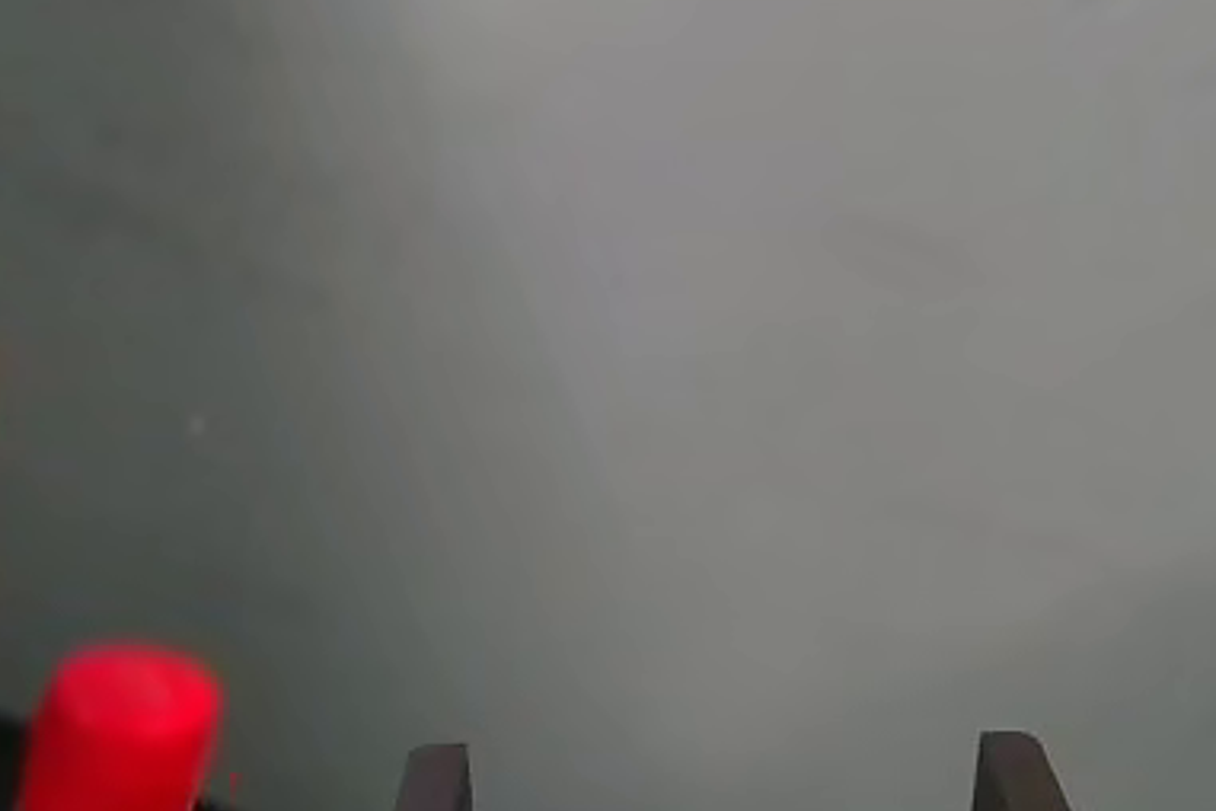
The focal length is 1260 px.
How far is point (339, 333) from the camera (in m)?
0.761
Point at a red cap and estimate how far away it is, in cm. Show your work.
Position in the image: (122, 726)
Opposite edges: (29, 735), (205, 764)
Size in pixels = sqrt((205 - 29)^2 + (764 - 735)^2) = 178 px
Physical size: about 3.1 cm
Distance = focal length * physical size / size in pixels = 1260 * 3.1 / 178 = 21.9 cm
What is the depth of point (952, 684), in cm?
72.7
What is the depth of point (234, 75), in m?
0.757
